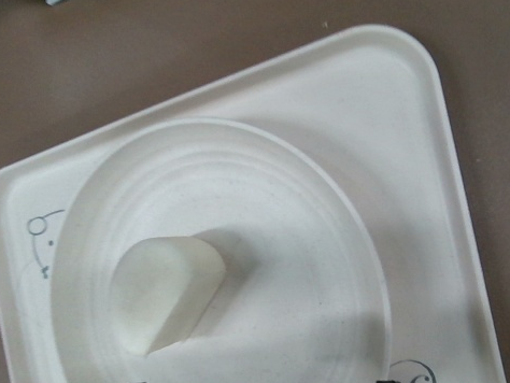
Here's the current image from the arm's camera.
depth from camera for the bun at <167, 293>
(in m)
0.194 m.
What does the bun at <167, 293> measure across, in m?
Roughly 0.049 m.
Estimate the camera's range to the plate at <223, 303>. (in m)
I'd say 0.229 m.
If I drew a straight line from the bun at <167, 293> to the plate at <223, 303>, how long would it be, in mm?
That's roughly 42 mm.
